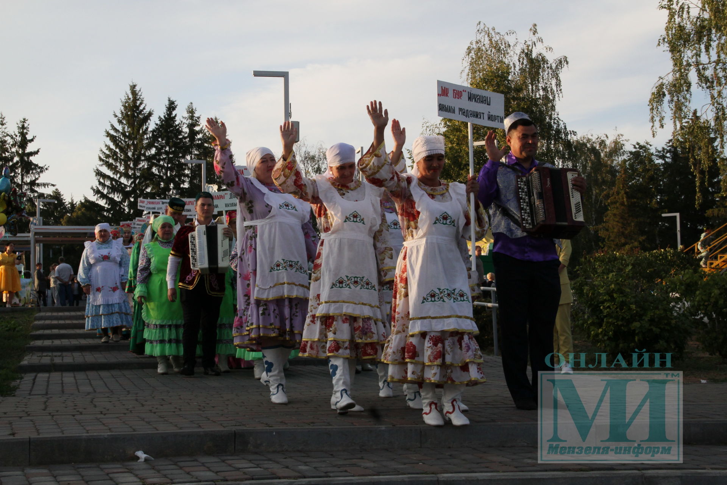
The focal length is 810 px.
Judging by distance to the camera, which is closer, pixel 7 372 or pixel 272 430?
pixel 272 430

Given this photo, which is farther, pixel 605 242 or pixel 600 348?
pixel 605 242

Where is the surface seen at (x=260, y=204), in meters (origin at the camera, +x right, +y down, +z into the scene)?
(-0.94, -0.34, 7.42)

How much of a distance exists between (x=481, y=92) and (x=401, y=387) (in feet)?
12.2

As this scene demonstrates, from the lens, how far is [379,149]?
6066mm

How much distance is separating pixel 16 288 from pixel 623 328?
22.0 metres

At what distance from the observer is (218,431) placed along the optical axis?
5.42 metres

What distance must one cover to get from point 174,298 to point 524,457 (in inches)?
210

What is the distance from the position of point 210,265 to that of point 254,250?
1.96m

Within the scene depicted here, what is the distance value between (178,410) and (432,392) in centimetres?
210

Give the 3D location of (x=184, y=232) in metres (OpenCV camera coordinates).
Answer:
(-2.16, -0.12, 9.77)

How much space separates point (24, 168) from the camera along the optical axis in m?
73.6

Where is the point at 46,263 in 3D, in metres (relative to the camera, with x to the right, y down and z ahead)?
(-23.95, 1.59, 61.25)

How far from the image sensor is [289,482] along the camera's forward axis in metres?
4.47

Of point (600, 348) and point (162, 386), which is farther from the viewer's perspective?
point (600, 348)

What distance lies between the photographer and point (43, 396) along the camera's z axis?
7.70 m

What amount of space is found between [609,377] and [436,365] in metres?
3.75

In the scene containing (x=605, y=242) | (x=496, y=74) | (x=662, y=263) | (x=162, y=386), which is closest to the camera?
(x=162, y=386)

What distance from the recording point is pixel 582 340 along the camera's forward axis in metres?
14.0

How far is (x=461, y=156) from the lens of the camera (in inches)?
1470

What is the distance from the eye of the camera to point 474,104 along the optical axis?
31.7 feet

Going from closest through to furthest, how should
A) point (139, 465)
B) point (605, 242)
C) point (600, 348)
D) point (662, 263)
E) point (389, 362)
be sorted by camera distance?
1. point (139, 465)
2. point (389, 362)
3. point (600, 348)
4. point (662, 263)
5. point (605, 242)

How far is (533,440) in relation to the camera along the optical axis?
5.76 meters
